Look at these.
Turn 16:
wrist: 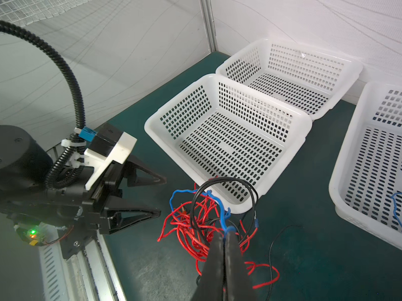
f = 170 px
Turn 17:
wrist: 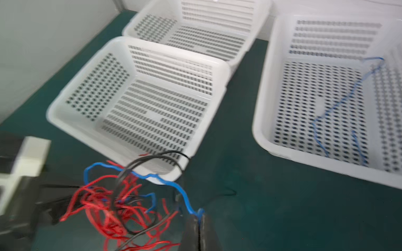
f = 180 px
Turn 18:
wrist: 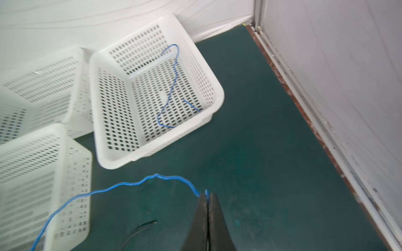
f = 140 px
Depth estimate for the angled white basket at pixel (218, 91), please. 27.1 cm
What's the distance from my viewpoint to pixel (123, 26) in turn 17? 71.3 cm
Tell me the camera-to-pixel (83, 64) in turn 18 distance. 39.9 cm
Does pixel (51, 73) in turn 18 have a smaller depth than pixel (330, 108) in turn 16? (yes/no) no
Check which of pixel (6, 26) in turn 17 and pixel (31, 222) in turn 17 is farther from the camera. pixel (6, 26) in turn 17
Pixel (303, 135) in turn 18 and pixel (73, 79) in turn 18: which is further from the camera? pixel (73, 79) in turn 18
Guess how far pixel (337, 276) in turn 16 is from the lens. 27.2 cm
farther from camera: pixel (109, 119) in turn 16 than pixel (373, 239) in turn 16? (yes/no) yes
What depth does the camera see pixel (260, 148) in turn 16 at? 44.5 cm
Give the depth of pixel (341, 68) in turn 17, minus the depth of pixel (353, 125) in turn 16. 14.5 cm
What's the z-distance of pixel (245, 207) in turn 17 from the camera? 33.9 cm
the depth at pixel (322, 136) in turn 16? 42.4 cm
